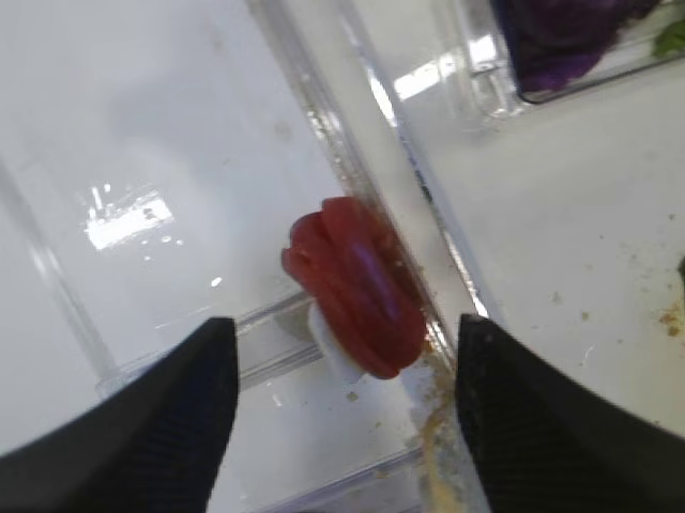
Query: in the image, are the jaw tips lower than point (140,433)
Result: No.
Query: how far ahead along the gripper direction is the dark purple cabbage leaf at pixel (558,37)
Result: Roughly 14.5 centimetres.
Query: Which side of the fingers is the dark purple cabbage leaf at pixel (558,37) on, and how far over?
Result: Right by 9.5 centimetres.
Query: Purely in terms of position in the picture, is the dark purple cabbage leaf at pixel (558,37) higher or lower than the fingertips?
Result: Higher.
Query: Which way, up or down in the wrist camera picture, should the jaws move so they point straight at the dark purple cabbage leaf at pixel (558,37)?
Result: Up.
